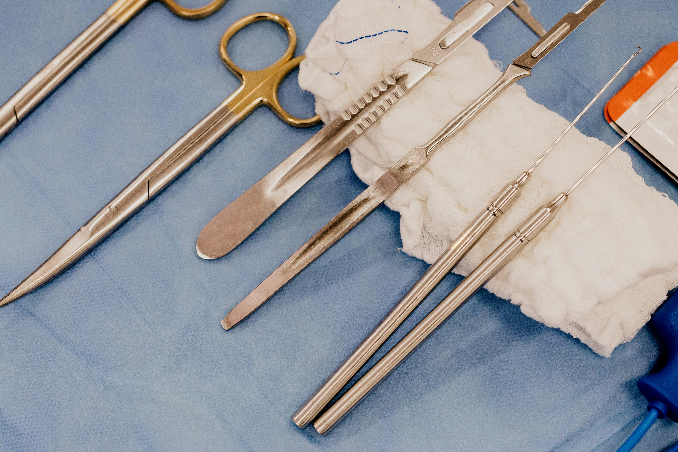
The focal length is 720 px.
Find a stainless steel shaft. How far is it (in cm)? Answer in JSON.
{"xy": [441, 313], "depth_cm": 25.9}
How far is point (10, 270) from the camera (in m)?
0.28
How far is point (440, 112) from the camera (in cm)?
27.7
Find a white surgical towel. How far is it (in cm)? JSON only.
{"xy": [483, 157], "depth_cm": 27.2}
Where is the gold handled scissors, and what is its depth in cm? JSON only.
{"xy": [78, 52], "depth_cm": 30.1}
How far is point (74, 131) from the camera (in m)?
0.30
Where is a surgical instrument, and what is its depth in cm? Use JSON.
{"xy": [405, 169], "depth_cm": 26.8}
